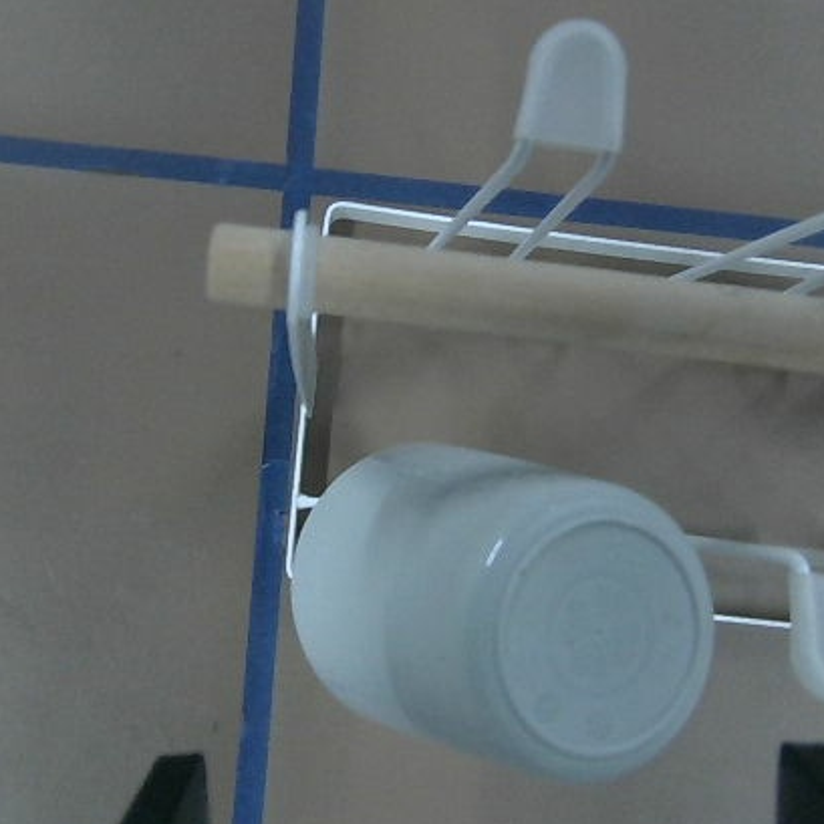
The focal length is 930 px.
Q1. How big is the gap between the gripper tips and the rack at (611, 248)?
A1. 22.1 cm

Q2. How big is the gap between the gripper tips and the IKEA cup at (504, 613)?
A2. 2.7 cm

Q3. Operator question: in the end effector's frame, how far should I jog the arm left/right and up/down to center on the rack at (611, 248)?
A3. right: 5.7 cm; up: 10.7 cm

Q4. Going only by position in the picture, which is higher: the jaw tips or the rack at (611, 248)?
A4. the rack at (611, 248)

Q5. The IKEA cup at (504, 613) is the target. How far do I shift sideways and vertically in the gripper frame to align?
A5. right: 0.3 cm; up: 2.6 cm

